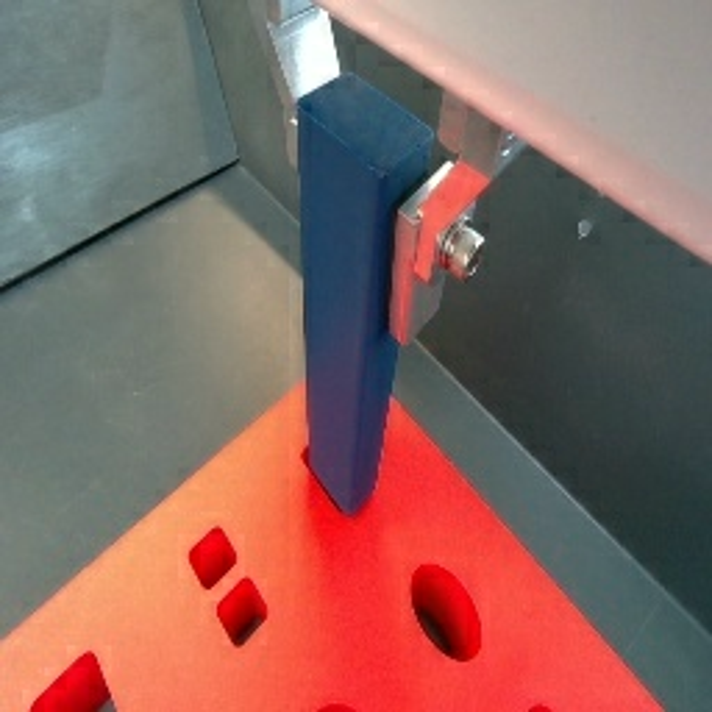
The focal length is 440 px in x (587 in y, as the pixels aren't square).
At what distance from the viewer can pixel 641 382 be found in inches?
9.76

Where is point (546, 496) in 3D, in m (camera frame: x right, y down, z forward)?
(0.133, 0.071, 0.289)

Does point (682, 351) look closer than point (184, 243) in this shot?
Yes

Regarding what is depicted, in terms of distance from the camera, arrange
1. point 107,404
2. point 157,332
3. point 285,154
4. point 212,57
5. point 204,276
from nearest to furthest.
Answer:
point 107,404, point 157,332, point 204,276, point 285,154, point 212,57

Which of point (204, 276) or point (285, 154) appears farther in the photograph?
point (285, 154)

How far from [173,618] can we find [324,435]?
0.298 ft

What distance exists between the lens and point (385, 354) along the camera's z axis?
0.514ft

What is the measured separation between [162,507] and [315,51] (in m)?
0.175

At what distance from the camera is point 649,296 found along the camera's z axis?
235mm

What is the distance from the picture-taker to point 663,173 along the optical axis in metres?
0.061

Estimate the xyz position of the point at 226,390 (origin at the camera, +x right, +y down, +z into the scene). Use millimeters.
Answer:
(-88, 19, 313)

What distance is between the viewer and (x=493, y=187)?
0.278 meters

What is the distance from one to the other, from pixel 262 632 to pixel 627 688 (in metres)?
0.163

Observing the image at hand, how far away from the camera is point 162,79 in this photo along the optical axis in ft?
1.345

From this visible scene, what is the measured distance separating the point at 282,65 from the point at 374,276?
0.051 metres

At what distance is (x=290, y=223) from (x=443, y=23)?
1.130ft

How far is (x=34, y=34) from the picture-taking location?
1.175 ft

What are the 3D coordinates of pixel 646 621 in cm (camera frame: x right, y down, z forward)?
(17.7, 11.8, 25.4)

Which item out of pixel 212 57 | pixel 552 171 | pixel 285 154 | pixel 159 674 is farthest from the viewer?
pixel 212 57

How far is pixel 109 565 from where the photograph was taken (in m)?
0.202

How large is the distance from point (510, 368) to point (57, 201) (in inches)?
14.89

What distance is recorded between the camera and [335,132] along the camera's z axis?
11.4 cm
